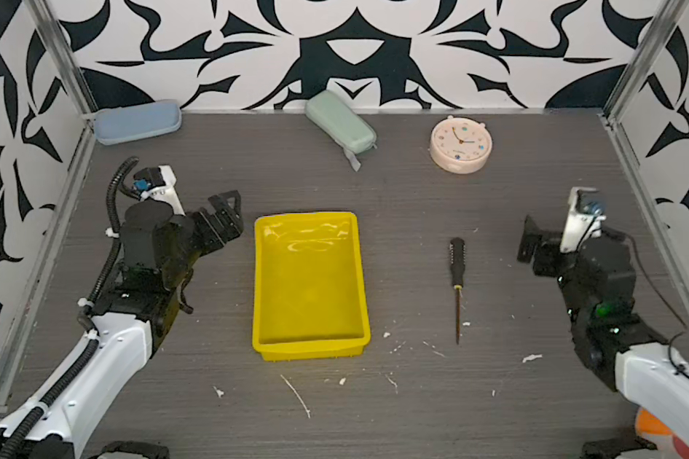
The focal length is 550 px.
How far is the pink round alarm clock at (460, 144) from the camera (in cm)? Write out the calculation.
Physical span ≈ 13.8 cm
Edge pixels: (427, 144), (493, 144)
Span in the image = 493 - 427 = 66 px
Distance = focal length × physical span / span in the image = 550 × 13.8 / 66 = 115.0 cm
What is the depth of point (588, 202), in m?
0.735
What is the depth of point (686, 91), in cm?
104.0
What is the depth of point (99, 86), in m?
1.231
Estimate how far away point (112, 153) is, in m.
1.209
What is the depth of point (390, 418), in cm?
83.4
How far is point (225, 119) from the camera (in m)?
1.214
